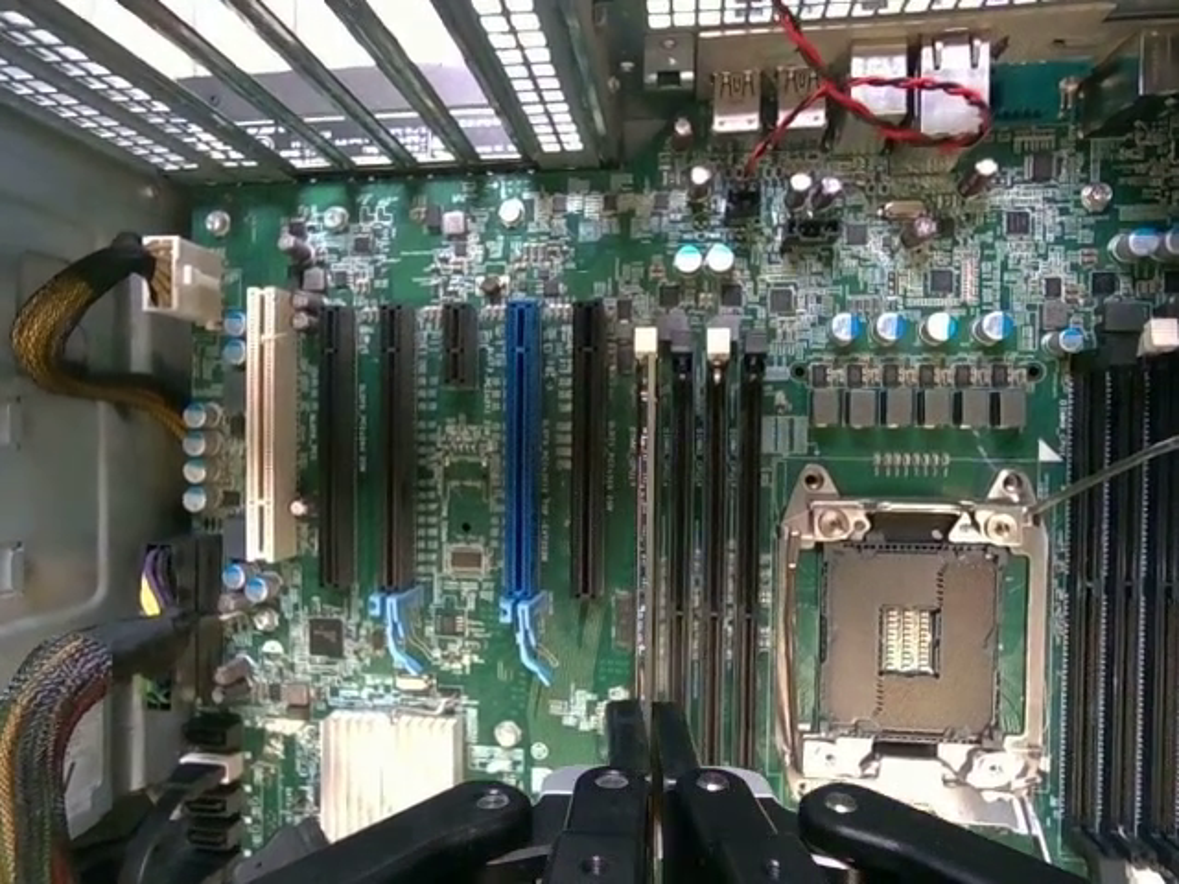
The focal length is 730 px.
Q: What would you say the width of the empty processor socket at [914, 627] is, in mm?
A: roughly 51 mm
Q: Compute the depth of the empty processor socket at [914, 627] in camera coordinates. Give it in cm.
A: roughly 21.4 cm
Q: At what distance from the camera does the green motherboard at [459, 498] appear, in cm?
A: roughly 23.4 cm
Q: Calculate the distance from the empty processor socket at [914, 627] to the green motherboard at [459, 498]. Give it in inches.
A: roughly 5.7 in
